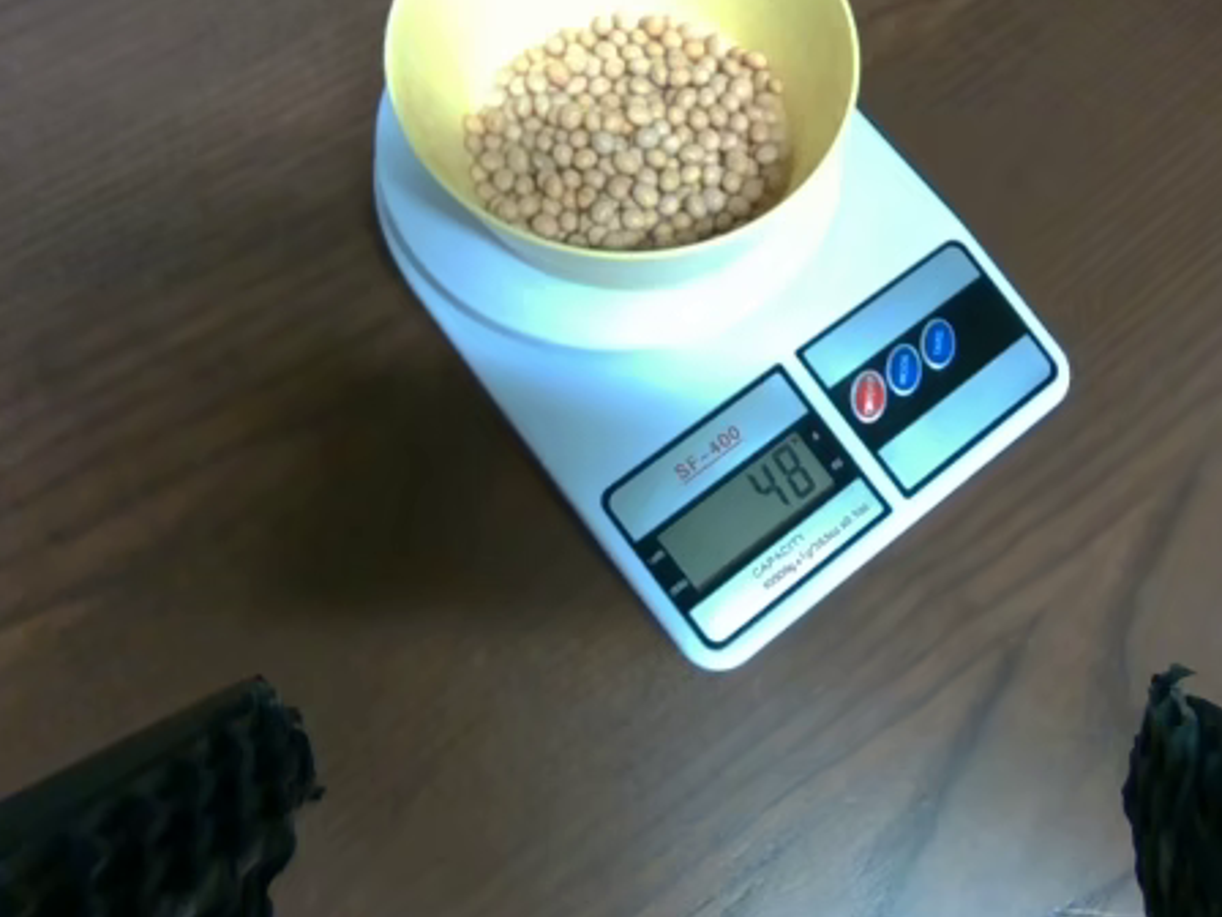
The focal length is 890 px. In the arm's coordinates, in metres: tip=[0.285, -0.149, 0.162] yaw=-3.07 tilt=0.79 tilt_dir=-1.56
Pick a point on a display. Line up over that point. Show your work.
Display: at (784, 481)
Where the gripper would land: (683, 740)
Offset right in the image ≈ 0.027 m
Offset up in the image ≈ 0.072 m
Image right, in the arm's axes = (cos(yaw), sin(yaw)) = (cos(-3.07), sin(-3.07)) = (-0.997, -0.072)
Image up, in the arm's axes = (-sin(yaw), cos(yaw)) = (0.072, -0.997)
Move = offset right × image right + offset up × image up = 0.027 × (-0.997, -0.072) + 0.072 × (0.072, -0.997) = (-0.022, -0.074) m
Target = tip + move = (0.285, -0.149) + (-0.022, -0.074) = (0.263, -0.223) m
Distance to move = √((-0.022)² + (-0.074)²) = 0.077 m
Already lined up (within 0.02 m)? 0.077 ≥ 0.02, so no
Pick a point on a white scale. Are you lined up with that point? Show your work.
White scale: at (754, 408)
Where the gripper would land: (683, 740)
Offset right in the image ≈ 0.018 m
Offset up in the image ≈ 0.094 m
Image right, in the arm's axes = (cos(yaw), sin(yaw)) = (cos(-3.07), sin(-3.07)) = (-0.997, -0.072)
Image up, in the arm's axes = (-sin(yaw), cos(yaw)) = (0.072, -0.997)
Move = offset right × image right + offset up × image up = 0.018 × (-0.997, -0.072) + 0.094 × (0.072, -0.997) = (-0.011, -0.095) m
Target = tip + move = (0.285, -0.149) + (-0.011, -0.095) = (0.274, -0.244) m
Distance to move = √((-0.011)² + (-0.095)²) = 0.096 m
Lined up (within 0.02 m)? 0.096 ≥ 0.02, so no
